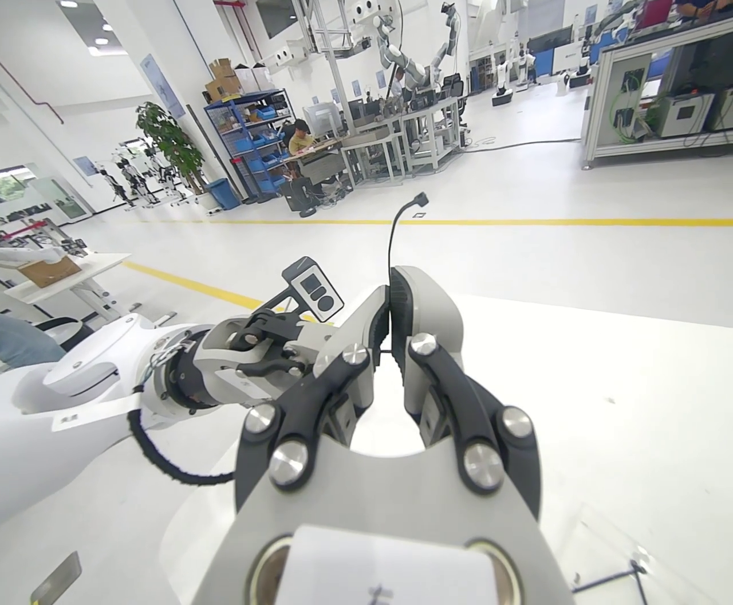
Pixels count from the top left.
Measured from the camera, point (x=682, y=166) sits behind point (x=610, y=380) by 176 cm.
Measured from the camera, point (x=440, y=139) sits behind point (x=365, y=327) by 380 cm.
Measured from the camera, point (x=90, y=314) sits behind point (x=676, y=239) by 70 cm.
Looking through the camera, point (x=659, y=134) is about 222 cm away.
